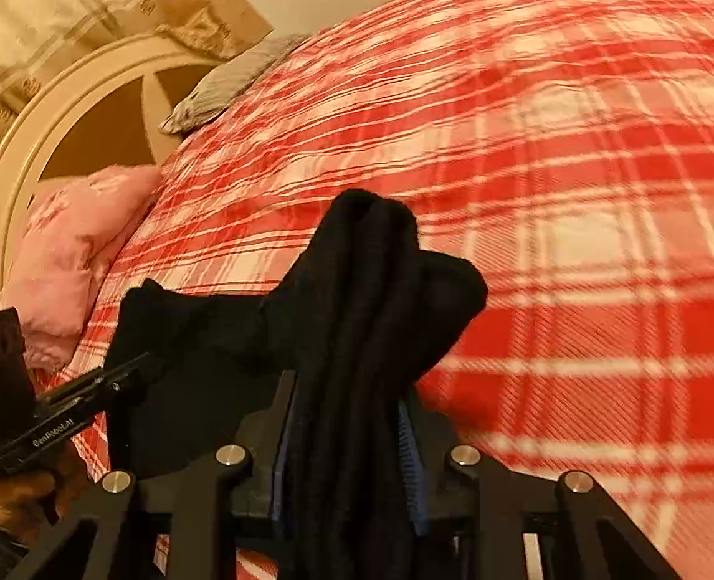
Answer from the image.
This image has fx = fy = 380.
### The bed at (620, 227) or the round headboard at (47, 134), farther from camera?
The round headboard.

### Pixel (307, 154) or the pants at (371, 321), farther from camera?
Pixel (307, 154).

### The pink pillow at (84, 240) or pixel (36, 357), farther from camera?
The pink pillow at (84, 240).

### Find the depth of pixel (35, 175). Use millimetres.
About 819 mm.

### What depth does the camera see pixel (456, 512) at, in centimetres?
Maybe 6.3 cm.

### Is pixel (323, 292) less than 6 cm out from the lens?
nope

